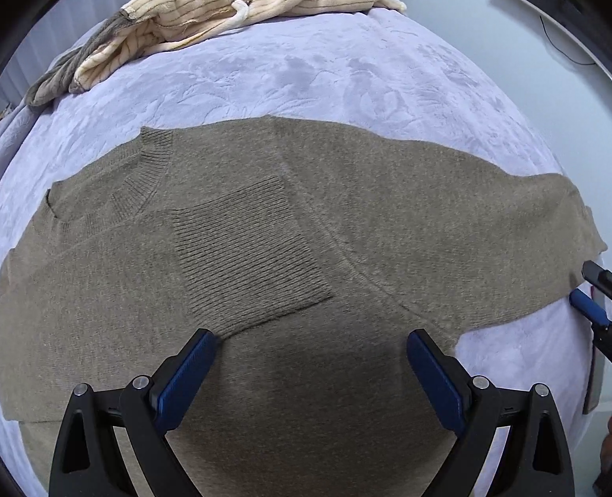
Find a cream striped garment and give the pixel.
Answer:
(215, 20)

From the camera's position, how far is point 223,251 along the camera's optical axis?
13.4cm

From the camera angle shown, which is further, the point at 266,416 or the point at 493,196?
the point at 493,196

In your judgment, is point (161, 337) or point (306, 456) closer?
point (306, 456)

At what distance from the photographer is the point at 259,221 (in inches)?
5.54

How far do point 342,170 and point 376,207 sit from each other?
3.5 centimetres

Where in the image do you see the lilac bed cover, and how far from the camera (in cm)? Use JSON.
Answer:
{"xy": [349, 71], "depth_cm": 19.9}

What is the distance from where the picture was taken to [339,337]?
0.388 ft

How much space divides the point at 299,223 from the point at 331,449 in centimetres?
12.8

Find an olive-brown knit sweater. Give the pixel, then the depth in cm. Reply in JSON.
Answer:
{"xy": [309, 236], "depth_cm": 13.9}

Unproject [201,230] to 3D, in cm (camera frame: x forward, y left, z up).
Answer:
(13.7, 6.3, 1.2)

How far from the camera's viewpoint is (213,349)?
0.352ft

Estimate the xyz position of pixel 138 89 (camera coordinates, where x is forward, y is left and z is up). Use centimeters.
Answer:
(17.3, 18.1, 17.5)

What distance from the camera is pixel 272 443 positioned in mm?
95

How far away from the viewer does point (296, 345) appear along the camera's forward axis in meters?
0.117

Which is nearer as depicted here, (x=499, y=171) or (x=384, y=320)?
(x=384, y=320)

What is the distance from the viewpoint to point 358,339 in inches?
4.64

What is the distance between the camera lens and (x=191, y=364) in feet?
0.270

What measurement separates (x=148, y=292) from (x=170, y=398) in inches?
3.21
